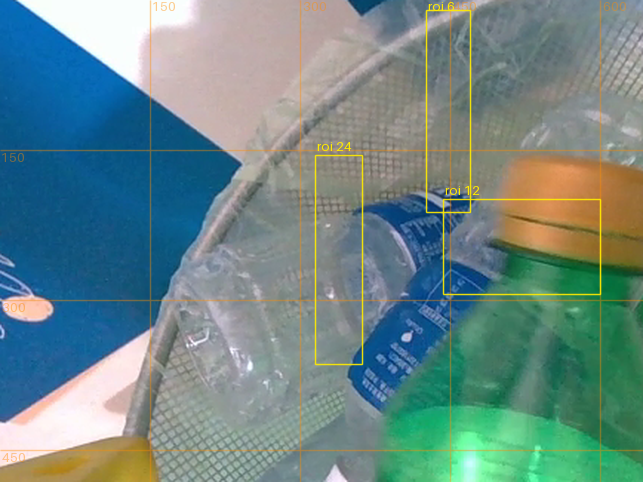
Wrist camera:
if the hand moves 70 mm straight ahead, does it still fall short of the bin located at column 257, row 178 yep
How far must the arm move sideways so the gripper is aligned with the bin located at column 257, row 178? 62 mm to the left
